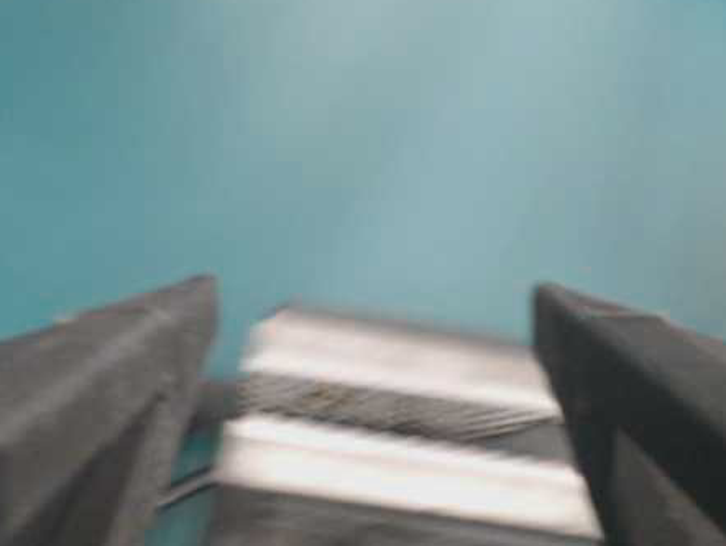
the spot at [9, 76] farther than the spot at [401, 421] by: 11.4 centimeters
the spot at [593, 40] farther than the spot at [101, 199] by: 9.5 centimeters
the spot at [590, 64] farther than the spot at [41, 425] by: 35.5 centimeters
